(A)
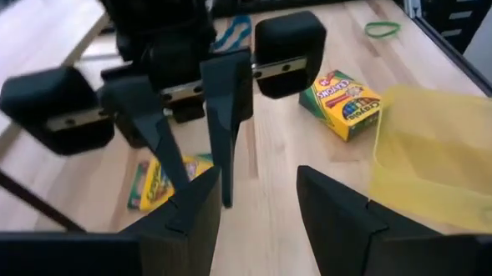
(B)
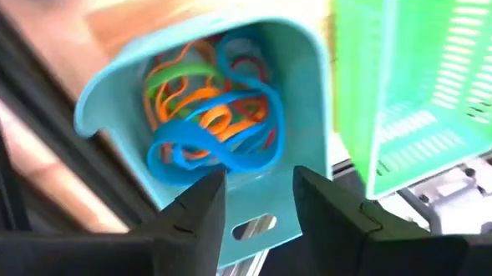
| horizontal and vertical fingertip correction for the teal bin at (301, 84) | Right by 24 millimetres, up by 29 millimetres |
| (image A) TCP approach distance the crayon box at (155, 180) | 194 millimetres |
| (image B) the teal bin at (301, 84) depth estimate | 141 millimetres |
